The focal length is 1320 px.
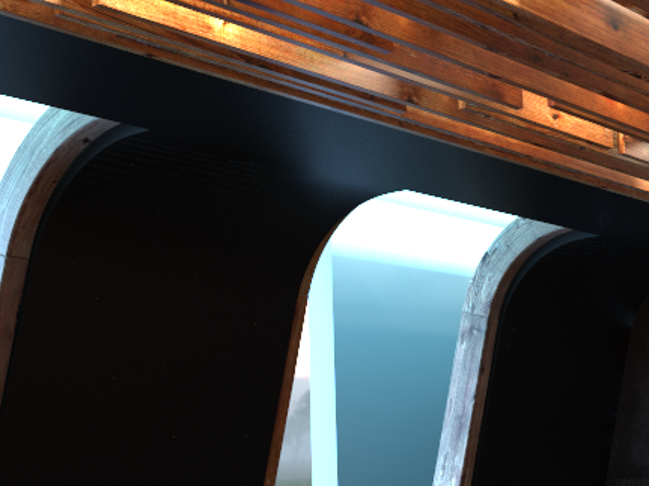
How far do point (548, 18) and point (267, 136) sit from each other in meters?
1.77

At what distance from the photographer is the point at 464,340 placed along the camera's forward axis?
7.55 meters

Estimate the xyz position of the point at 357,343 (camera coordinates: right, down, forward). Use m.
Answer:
(0.21, 0.63, 8.44)

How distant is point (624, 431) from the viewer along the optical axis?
28.5 ft

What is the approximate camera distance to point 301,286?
6.24 metres

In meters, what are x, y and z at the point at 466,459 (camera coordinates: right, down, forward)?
(0.78, 1.19, 7.48)

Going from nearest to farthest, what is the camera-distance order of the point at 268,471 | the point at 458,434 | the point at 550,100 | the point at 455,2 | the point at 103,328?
1. the point at 455,2
2. the point at 550,100
3. the point at 103,328
4. the point at 268,471
5. the point at 458,434

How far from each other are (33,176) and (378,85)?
165 cm

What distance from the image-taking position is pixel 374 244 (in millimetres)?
8713

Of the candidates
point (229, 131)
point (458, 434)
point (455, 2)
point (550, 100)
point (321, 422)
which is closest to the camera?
point (455, 2)

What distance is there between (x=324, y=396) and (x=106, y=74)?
15.0 feet

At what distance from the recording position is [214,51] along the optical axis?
339 centimetres

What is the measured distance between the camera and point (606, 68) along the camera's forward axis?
147 inches

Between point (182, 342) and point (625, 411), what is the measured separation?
399 centimetres

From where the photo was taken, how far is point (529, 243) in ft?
24.1

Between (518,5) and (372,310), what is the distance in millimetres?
5591

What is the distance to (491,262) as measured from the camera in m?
7.49

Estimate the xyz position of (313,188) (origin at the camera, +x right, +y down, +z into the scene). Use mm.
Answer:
(-46, -236, 5690)

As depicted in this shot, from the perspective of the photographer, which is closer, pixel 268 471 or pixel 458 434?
pixel 268 471

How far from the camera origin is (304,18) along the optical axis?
315cm

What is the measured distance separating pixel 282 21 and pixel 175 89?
1.06m

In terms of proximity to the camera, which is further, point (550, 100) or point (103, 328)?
point (103, 328)
